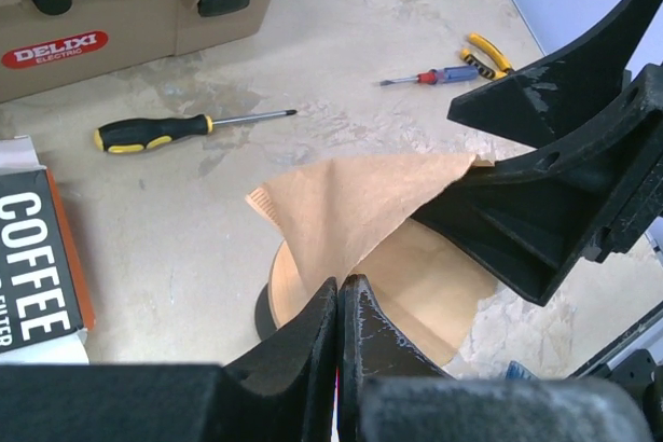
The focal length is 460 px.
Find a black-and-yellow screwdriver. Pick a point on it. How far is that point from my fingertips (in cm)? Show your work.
Where the fingertips would meet: pixel (347, 281), depth ≈ 14.8 cm
Black-and-yellow screwdriver: pixel (128, 136), depth ≈ 41.4 cm
Ahead = object depth − fingertip depth = 41.4 − 14.8 = 26.6 cm
Right of the fingertips ≈ -21.2 cm
Down from the fingertips ≈ -8.7 cm
Distance = √(ahead² + right² + down²) = √(26.6² + (-21.2)² + (-8.7)²) = 35.1 cm
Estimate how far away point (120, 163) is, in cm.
42.9
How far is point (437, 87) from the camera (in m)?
0.632
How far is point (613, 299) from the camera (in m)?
0.628
